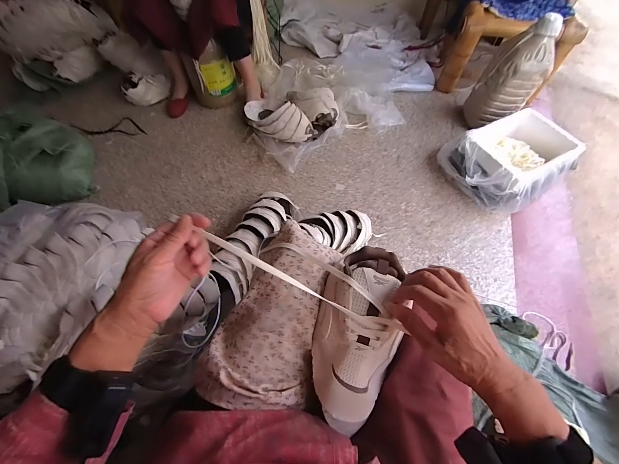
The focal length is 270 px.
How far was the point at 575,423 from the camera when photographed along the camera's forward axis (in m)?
0.621

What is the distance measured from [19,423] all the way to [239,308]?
0.737ft

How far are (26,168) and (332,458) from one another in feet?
3.467

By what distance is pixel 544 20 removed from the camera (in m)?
0.916

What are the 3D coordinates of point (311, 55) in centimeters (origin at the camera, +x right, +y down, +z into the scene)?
(0.9, -97.2, 149.2)

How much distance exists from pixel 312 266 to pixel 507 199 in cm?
81.9

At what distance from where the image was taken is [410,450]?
0.997 feet

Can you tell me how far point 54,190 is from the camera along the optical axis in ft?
2.778

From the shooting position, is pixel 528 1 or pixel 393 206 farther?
pixel 528 1

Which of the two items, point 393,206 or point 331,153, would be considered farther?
point 331,153

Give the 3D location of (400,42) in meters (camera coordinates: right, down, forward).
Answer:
(0.497, -1.040, 1.487)

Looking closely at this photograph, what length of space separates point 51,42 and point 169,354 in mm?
1385

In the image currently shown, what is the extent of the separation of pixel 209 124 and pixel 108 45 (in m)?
0.511

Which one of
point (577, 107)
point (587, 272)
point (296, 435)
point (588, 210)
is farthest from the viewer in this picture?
point (577, 107)

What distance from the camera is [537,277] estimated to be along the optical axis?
2.861 feet

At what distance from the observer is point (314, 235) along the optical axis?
29.28 inches

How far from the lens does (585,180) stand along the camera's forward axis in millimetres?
1114

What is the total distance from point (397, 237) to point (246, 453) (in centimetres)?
77.6

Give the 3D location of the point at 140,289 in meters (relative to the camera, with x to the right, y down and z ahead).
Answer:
(-0.170, 0.058, 0.273)

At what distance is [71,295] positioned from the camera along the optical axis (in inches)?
22.16

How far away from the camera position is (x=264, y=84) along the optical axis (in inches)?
52.63

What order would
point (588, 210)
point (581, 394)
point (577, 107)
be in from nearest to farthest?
1. point (581, 394)
2. point (588, 210)
3. point (577, 107)

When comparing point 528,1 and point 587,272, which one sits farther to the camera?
point 528,1
